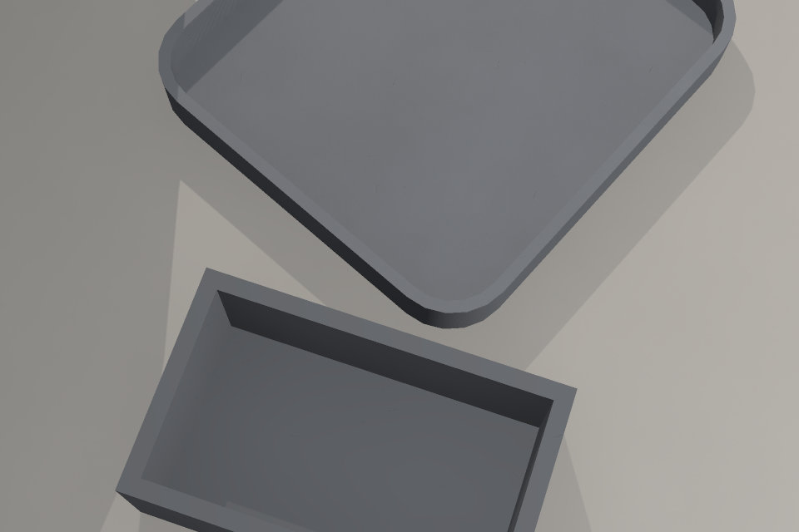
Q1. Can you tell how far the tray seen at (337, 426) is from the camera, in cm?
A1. 50cm.

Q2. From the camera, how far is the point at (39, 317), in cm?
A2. 52cm.

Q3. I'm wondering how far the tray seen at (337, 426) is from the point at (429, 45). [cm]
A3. 17cm.

